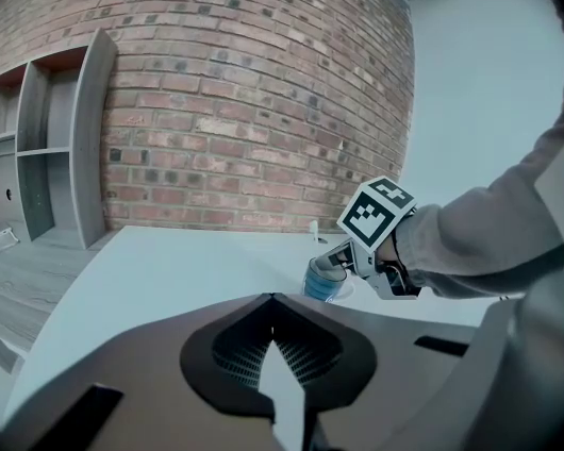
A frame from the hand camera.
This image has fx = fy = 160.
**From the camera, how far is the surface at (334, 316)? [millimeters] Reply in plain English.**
The estimated depth of the surface at (334, 316) from the camera is 70 mm.

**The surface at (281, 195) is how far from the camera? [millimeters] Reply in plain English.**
The surface at (281, 195) is at a depth of 589 mm.

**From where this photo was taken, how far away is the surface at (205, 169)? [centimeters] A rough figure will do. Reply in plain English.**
The camera is separated from the surface at (205, 169) by 45 cm.

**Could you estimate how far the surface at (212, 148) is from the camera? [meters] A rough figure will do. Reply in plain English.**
The distance from the camera to the surface at (212, 148) is 0.43 m.

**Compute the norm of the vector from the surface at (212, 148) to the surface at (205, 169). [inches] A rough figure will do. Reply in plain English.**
The distance of the surface at (212, 148) from the surface at (205, 169) is about 3 in.

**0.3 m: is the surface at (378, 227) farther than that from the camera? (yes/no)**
No.

